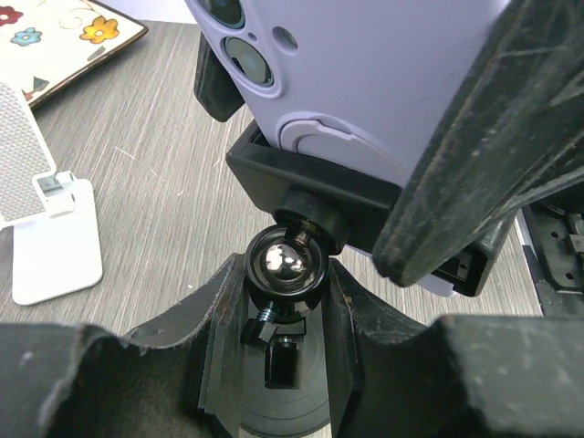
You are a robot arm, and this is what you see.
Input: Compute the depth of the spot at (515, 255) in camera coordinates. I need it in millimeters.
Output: 316 mm, roughly.
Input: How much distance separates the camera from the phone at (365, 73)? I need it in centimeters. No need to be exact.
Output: Approximately 7 cm.
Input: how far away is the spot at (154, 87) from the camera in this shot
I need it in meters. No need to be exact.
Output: 0.41 m.
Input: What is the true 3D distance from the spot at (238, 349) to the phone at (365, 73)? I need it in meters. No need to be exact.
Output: ~0.09 m
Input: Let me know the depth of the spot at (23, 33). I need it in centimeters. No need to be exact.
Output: Roughly 44 cm.
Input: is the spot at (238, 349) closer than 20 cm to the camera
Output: Yes.
